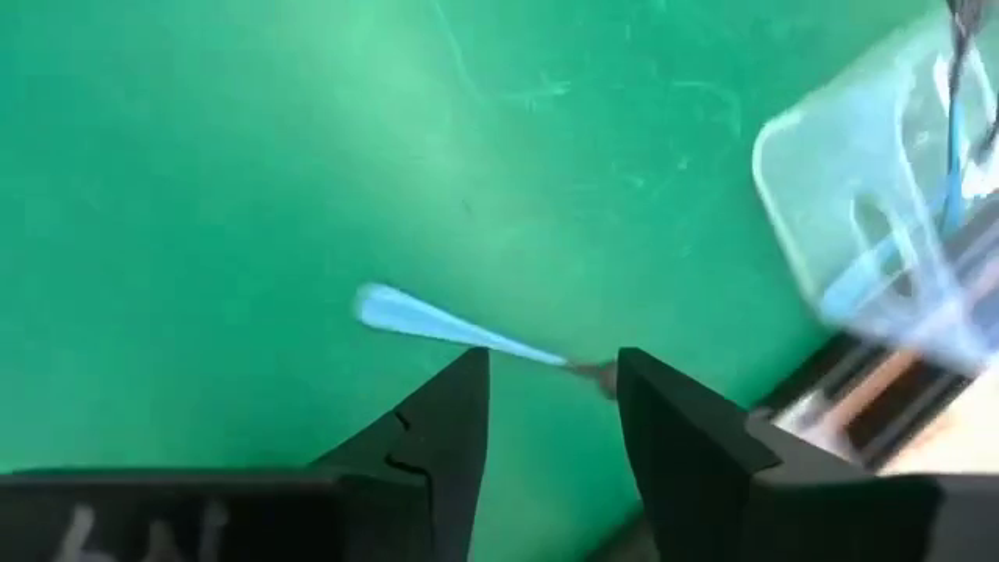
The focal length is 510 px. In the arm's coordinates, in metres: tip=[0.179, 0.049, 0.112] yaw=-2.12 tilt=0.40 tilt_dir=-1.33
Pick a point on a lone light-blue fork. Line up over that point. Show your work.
Lone light-blue fork: pixel (425, 319)
Spot straight below the gripper: (452, 304)
Gap right in the image ≈ -0.013 m
Gap up in the image ≈ -0.006 m
Image right, in the arm's axes = (cos(yaw), sin(yaw)) = (cos(-2.12), sin(-2.12)) = (-0.522, -0.853)
Image up, in the arm's axes = (-sin(yaw), cos(yaw)) = (0.853, -0.522)
Move = gap right * image right + gap up * image up = -0.013 * (-0.522, -0.853) + (-0.006) * (0.853, -0.522) = (0.002, 0.014) m
Target = tip + move = (0.179, 0.049) + (0.002, 0.014) = (0.181, 0.063) m
Distance to move = sqrt(0.002^2 + 0.014^2) = 0.014 m
Lined up already (within 0.02 m)? 0.014 < 0.02, so yes
